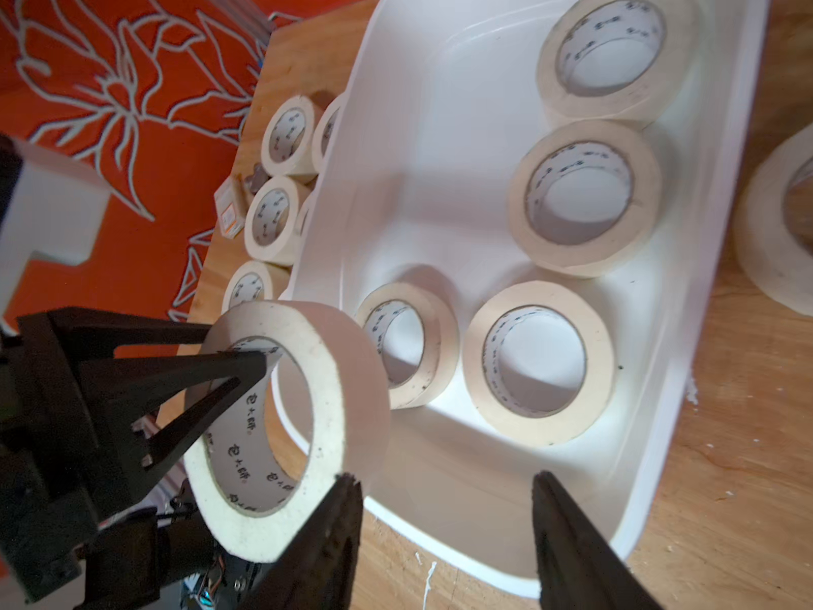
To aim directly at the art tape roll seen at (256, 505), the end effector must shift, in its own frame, down.
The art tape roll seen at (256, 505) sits 0.13 m from the gripper's fingertips.
